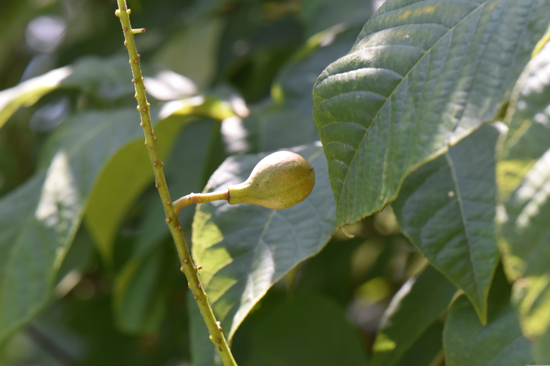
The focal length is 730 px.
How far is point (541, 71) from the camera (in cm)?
27.1
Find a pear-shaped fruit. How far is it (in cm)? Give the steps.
Position in the image: (276, 182)
Edges: (229, 199), (312, 169)
Span in pixels = √((312 - 229)² + (199 - 169)²) = 88 px
Real span ≈ 3.7 cm
Depth = focal length · real span / span in pixels = 730 · 3.7 / 88 = 30.7 cm
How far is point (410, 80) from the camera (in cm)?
28.6
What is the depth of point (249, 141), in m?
0.44
